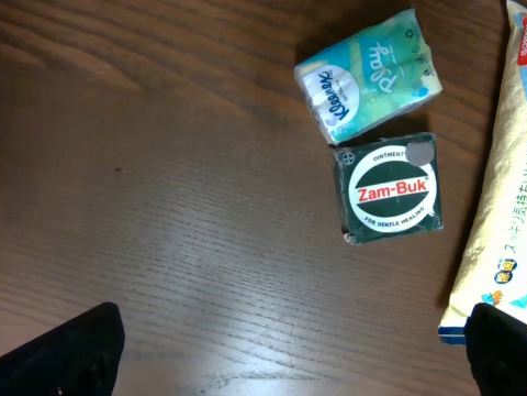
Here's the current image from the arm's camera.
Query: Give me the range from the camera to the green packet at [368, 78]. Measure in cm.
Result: 20.3 cm
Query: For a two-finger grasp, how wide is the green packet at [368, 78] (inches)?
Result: 2.0 in
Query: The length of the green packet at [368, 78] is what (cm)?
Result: 7.6 cm
